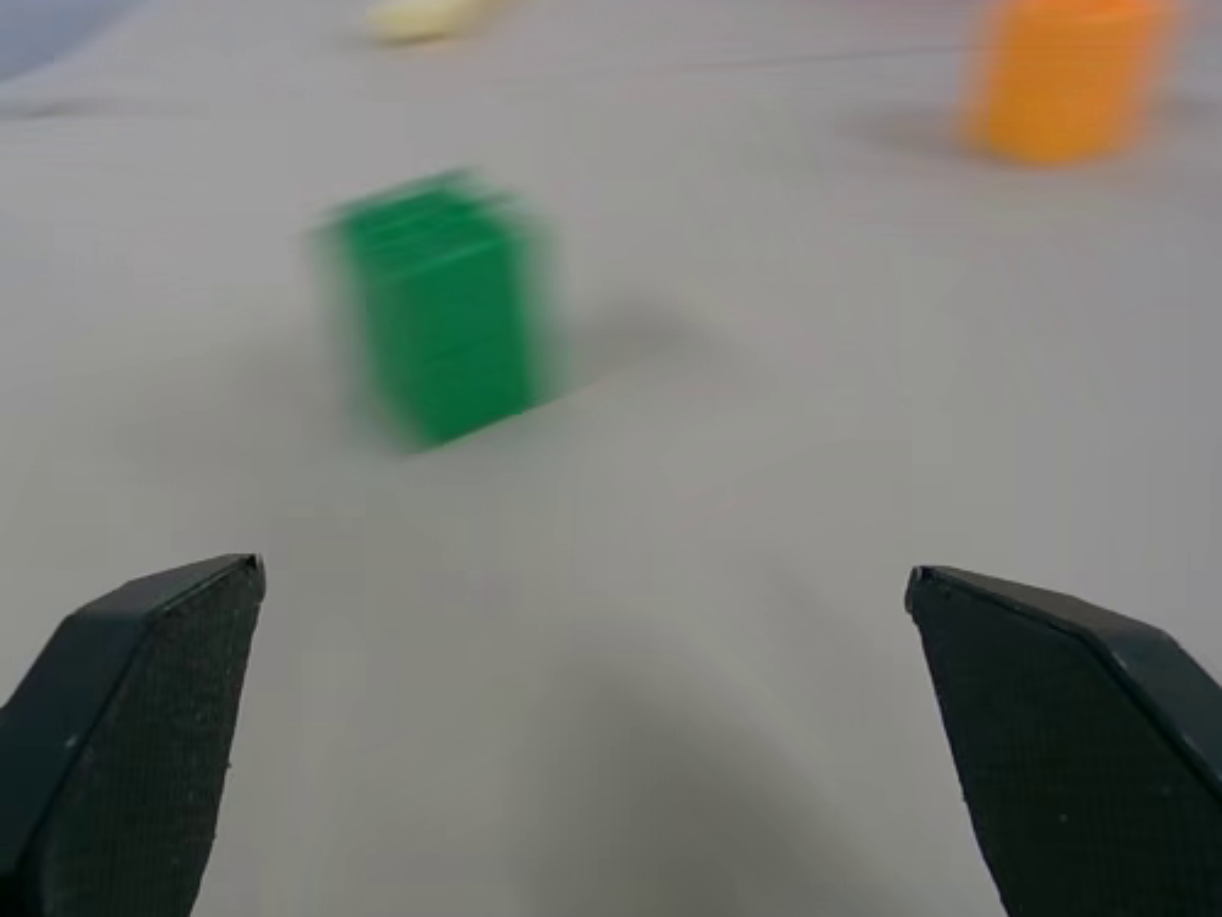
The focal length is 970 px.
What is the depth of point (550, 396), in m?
0.192
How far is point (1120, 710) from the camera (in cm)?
6.8
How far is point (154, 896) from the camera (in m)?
0.073
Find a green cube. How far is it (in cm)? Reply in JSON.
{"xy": [445, 310], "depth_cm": 17.5}
